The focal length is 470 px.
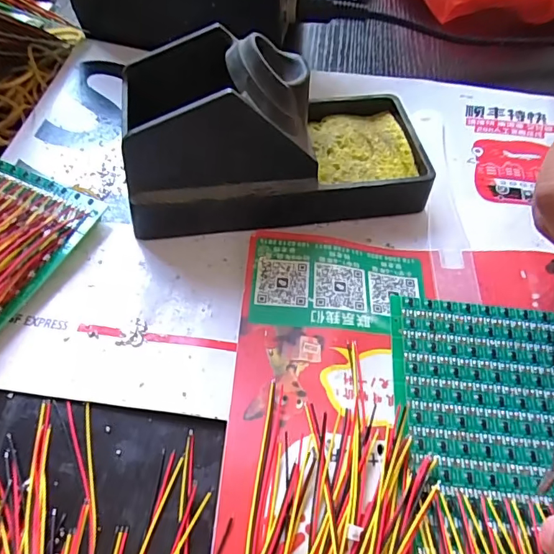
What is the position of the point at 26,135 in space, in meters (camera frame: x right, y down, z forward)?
(-0.142, -0.080, 0.262)

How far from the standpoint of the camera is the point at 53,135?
0.872 feet

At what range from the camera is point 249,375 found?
0.192m

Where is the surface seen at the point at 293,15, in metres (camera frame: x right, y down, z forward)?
(0.011, -0.169, 0.300)

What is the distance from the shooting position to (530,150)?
0.918 feet

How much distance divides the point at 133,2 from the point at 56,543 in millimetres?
304

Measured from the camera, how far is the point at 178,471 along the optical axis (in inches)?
6.90

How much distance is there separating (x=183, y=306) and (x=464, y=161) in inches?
7.18

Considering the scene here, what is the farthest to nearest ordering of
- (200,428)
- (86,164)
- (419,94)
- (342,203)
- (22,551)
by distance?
(419,94)
(86,164)
(342,203)
(200,428)
(22,551)

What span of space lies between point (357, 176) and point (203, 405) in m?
0.136

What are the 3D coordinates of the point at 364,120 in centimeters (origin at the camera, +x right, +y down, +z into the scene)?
(5.0, -8.9, 26.7)

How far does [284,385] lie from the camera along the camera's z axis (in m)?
0.191

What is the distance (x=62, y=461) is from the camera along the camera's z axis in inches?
6.90

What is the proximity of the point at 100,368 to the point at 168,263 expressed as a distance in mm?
58

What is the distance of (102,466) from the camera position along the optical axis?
176 millimetres

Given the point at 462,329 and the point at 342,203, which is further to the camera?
the point at 342,203

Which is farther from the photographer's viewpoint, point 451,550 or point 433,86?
point 433,86

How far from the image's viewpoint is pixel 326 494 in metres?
0.163

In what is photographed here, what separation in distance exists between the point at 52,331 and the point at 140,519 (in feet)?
0.286

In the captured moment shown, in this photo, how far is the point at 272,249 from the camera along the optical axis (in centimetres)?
22.4

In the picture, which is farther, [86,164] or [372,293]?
[86,164]

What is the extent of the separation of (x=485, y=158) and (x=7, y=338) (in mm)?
267

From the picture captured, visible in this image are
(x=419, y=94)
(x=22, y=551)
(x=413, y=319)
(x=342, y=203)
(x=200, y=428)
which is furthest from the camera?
(x=419, y=94)
